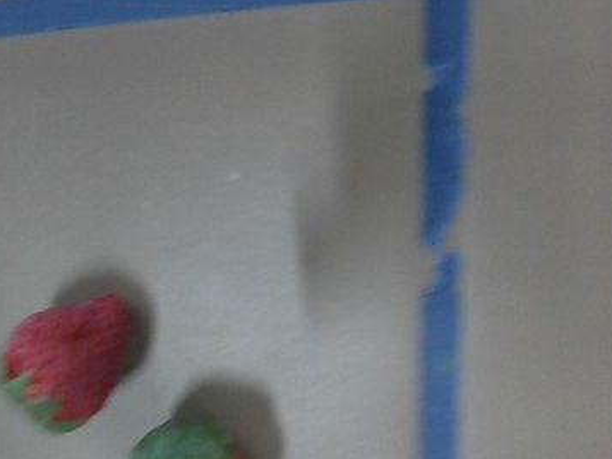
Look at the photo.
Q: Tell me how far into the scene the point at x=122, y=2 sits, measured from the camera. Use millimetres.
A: around 192 millimetres
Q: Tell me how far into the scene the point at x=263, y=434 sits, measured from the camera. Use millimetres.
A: around 209 millimetres
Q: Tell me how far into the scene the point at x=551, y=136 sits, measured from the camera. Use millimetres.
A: around 177 millimetres
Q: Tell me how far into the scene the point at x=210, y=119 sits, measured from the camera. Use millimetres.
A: around 193 millimetres
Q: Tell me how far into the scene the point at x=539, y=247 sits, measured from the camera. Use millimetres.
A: around 183 millimetres
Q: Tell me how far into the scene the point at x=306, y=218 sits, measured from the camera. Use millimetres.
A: around 193 millimetres
